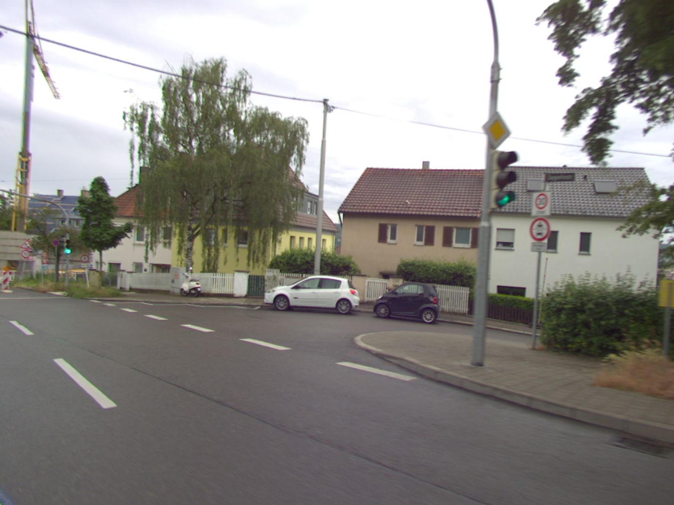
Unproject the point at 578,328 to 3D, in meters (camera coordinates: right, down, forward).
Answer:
(5.50, 1.67, 10.40)

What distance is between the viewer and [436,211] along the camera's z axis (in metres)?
24.8

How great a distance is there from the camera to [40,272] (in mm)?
37808

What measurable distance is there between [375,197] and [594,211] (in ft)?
37.7

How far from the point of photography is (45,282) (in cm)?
3073

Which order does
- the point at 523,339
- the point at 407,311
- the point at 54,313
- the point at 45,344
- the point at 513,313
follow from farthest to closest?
the point at 513,313 → the point at 407,311 → the point at 523,339 → the point at 54,313 → the point at 45,344

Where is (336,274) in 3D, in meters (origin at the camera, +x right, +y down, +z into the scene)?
(-0.01, 0.92, 19.81)

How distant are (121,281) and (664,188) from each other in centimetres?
3079

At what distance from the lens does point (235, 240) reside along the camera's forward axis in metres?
32.9

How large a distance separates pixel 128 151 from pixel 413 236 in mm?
15380

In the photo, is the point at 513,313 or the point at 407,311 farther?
the point at 513,313

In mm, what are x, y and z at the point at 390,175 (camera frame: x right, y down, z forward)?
(3380, -4710, 29528)

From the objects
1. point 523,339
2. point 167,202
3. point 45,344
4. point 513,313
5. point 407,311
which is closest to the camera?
point 45,344

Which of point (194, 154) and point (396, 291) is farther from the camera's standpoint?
point (194, 154)

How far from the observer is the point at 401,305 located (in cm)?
1867

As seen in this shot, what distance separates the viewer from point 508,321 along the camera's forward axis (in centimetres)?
1972

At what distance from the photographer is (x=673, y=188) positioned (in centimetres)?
1174

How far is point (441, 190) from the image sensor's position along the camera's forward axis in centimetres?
2700

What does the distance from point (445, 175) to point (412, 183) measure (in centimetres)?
217

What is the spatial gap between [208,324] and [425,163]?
22160 mm

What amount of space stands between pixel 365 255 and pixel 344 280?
7.37 metres

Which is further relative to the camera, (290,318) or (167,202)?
(167,202)

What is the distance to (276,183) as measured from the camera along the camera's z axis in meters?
24.6
